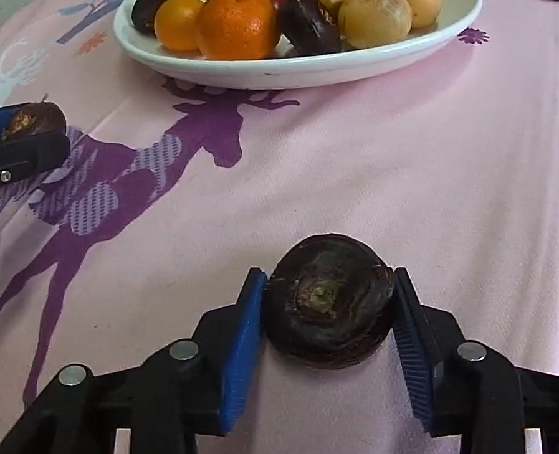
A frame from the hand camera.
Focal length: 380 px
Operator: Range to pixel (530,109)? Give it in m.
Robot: It's roughly 0.167 m from the lens.
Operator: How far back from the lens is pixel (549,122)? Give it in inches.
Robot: That's 6.2 in.
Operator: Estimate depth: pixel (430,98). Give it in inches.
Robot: I'd estimate 7.1 in.
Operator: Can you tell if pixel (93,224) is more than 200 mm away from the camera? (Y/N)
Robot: N
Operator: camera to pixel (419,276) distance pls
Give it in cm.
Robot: Pixel (419,276) sits about 12.9 cm away.
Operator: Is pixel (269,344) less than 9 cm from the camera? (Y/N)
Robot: N
